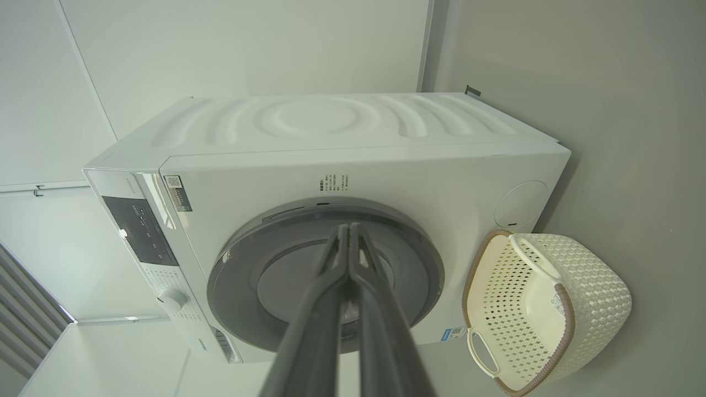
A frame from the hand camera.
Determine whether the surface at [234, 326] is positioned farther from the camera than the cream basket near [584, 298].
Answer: Yep
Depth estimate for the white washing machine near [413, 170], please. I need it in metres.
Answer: Approximately 0.433 metres
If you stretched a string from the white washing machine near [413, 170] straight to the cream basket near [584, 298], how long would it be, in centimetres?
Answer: Approximately 30.4 centimetres
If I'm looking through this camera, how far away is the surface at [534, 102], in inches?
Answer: Approximately 22.8 inches
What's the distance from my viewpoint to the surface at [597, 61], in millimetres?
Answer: Approximately 436 millimetres
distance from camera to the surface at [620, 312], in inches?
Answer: Approximately 14.8 inches
